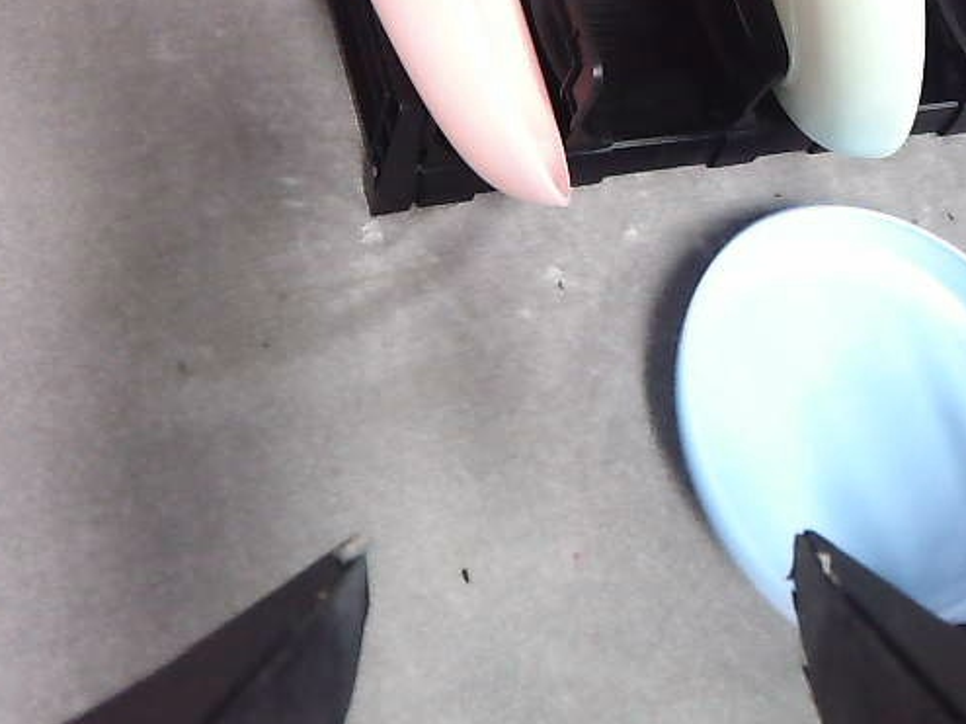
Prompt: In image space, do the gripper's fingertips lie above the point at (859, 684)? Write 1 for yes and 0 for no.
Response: 1

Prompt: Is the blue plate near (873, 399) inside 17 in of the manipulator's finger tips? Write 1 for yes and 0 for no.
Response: 1

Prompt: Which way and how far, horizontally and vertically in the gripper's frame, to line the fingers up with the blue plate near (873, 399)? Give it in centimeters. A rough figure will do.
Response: 13 cm right, then 9 cm down

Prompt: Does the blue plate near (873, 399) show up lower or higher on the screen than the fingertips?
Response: Higher

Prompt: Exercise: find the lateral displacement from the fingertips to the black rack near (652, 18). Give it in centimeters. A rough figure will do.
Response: 3 cm right

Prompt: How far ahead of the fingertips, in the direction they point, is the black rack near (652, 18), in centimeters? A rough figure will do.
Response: About 33 cm

